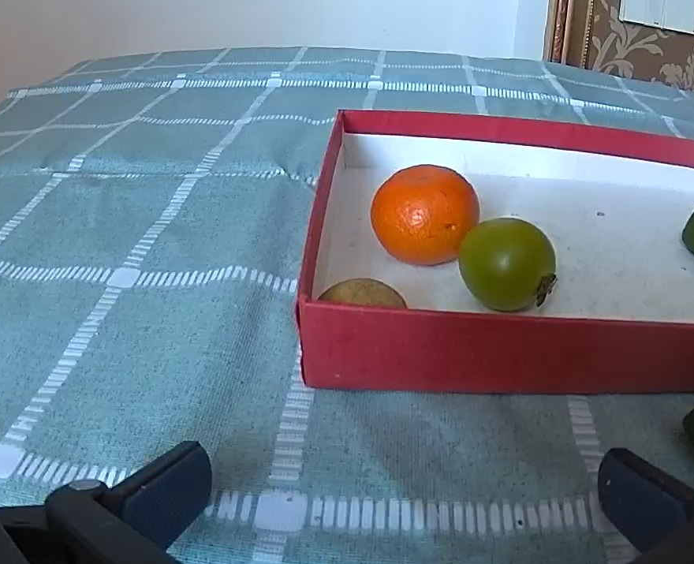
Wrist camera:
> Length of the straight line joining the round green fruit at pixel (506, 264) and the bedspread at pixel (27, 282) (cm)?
20
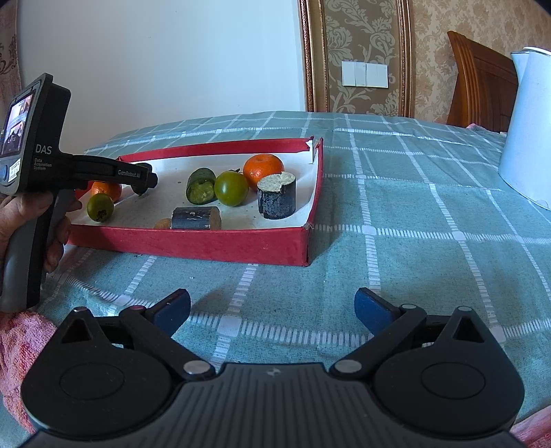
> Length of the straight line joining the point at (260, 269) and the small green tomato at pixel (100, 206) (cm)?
20
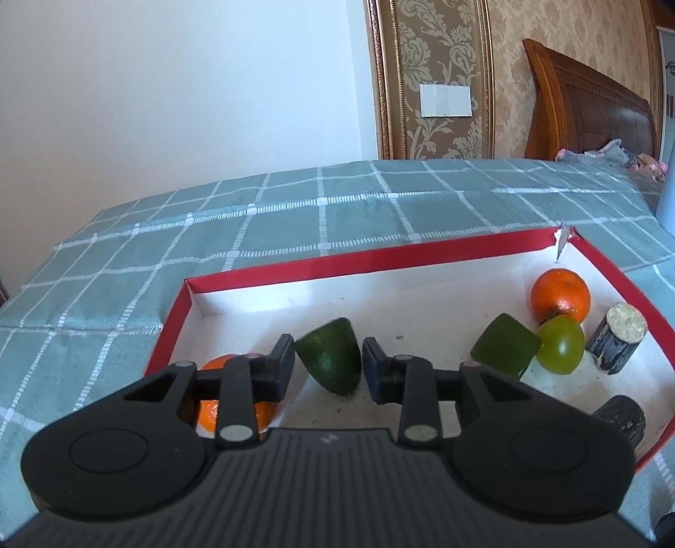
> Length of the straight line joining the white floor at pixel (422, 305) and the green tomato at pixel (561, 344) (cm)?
10
